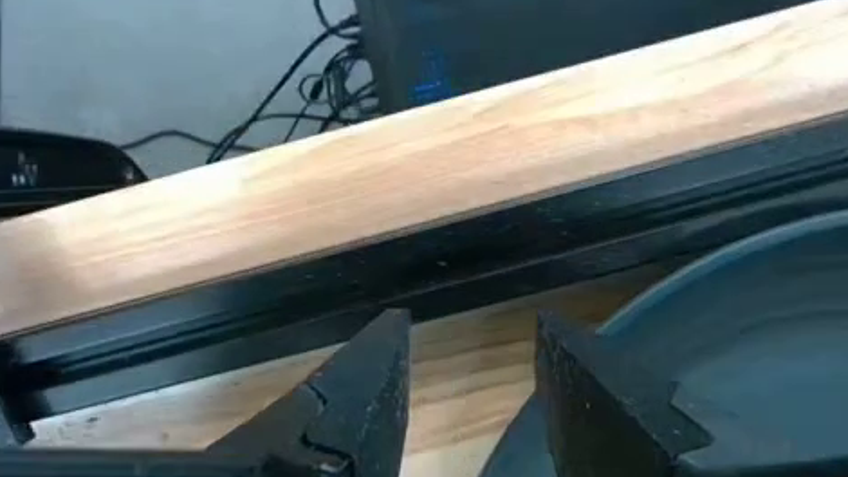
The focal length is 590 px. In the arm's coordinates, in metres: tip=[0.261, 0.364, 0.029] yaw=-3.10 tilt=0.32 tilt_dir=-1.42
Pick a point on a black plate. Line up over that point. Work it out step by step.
Black plate: at (821, 327)
Spot straight below the gripper: (475, 317)
Error right in the image ≈ 0.086 m
Error up in the image ≈ -0.006 m
Image right, in the arm's axes = (cos(yaw), sin(yaw)) = (cos(-3.10), sin(-3.10)) = (-0.999, -0.042)
Image up, in the arm's axes = (-sin(yaw), cos(yaw)) = (0.042, -0.999)
Move = error right * image right + error up * image up = 0.086 * (-0.999, -0.042) + (-0.006) * (0.042, -0.999) = (-0.086, 0.002) m
Goal = tip + move = (0.261, 0.364) + (-0.086, 0.002) = (0.175, 0.366) m
Length of the move = sqrt((-0.086)^2 + 0.002^2) = 0.086 m
Lined up to begin with (within 0.02 m)? 0.086 >= 0.02, so no
